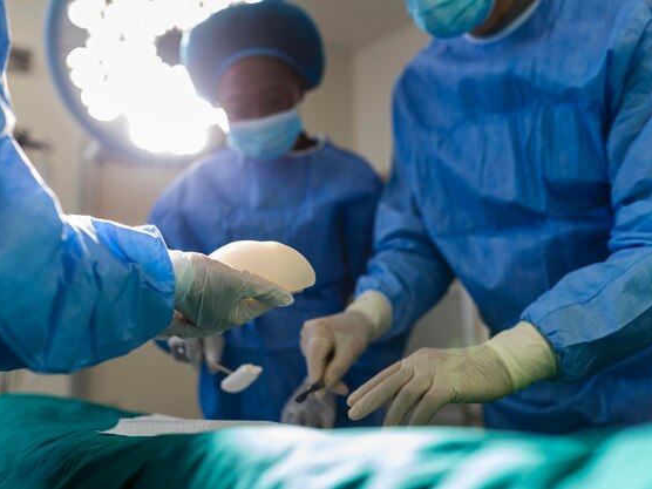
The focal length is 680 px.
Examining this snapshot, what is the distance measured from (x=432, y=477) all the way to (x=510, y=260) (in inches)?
30.6

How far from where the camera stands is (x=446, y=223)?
1304 millimetres

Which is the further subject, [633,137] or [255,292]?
[633,137]

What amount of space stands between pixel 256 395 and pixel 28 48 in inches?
81.3

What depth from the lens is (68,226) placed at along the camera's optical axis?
0.65 metres

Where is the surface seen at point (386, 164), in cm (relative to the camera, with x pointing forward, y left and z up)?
(337, -30, 40)

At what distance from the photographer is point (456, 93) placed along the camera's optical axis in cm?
128

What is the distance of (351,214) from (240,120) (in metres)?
0.33

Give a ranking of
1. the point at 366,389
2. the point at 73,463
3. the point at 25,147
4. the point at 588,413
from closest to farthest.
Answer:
1. the point at 73,463
2. the point at 366,389
3. the point at 588,413
4. the point at 25,147

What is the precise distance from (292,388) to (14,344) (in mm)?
911

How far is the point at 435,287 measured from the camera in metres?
1.39

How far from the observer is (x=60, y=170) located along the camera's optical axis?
2787mm

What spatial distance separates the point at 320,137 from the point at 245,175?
231mm

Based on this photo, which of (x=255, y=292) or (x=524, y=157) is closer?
(x=255, y=292)

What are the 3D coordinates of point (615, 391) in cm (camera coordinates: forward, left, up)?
(109, -46, -24)

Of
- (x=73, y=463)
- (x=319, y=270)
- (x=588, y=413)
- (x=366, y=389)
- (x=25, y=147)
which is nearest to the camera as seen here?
(x=73, y=463)

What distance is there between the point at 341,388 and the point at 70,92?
1.00 metres

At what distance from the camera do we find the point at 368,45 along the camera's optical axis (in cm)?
331

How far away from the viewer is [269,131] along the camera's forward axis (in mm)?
1464

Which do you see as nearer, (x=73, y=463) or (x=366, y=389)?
(x=73, y=463)

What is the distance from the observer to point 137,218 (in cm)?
253

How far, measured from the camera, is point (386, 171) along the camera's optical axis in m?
3.27

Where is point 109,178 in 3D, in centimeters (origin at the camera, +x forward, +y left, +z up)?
(275, 88, 27)
